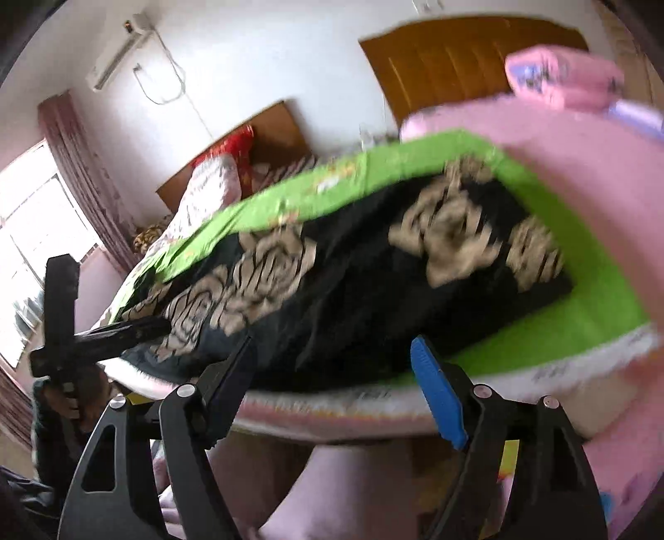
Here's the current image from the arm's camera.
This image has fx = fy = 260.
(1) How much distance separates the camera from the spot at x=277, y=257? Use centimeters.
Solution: That's 31.1 cm.
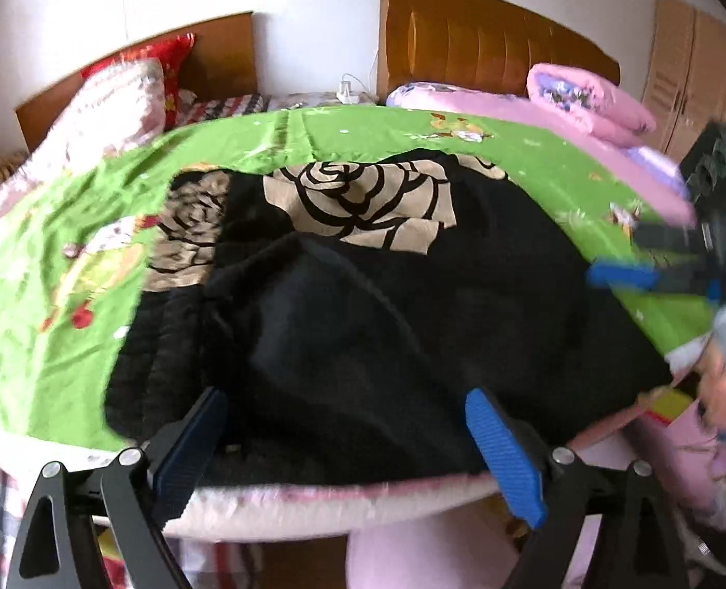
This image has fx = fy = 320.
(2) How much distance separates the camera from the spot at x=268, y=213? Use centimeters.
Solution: That's 17.6 cm.
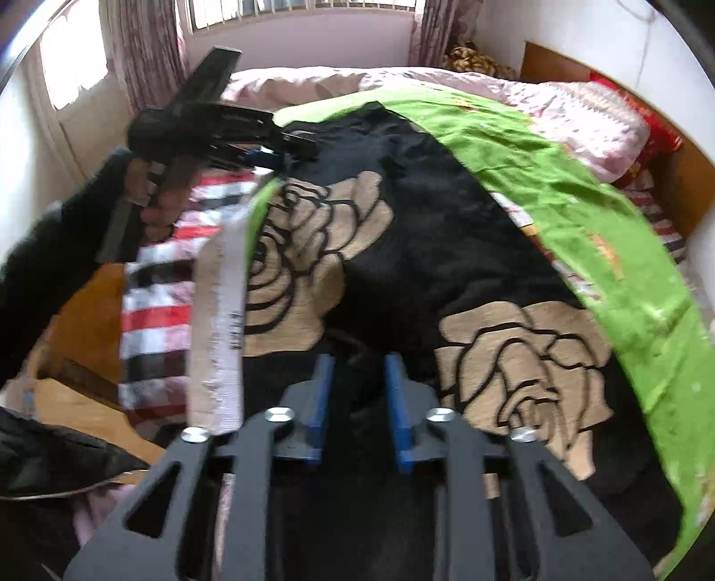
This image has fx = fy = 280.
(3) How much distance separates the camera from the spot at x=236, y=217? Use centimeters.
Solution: That's 19.5 cm.
